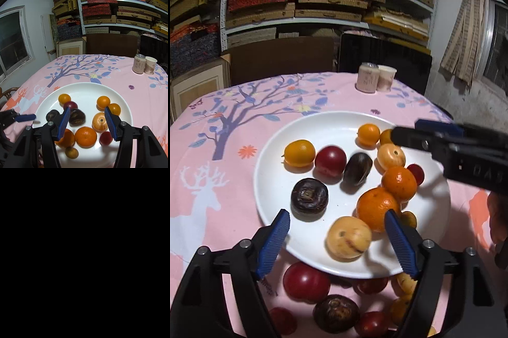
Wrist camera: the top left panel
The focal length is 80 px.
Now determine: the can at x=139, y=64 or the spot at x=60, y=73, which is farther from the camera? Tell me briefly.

It would be the spot at x=60, y=73.

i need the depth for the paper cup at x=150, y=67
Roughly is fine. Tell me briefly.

Around 11 in.

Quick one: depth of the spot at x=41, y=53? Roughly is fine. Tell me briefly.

About 49 in from the camera.

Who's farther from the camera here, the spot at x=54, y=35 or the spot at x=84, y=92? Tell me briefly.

It would be the spot at x=54, y=35.

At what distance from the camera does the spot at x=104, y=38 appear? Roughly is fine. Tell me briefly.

The depth is 42 in.

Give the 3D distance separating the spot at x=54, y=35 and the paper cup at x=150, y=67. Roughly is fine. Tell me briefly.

Straight line: 67 in.

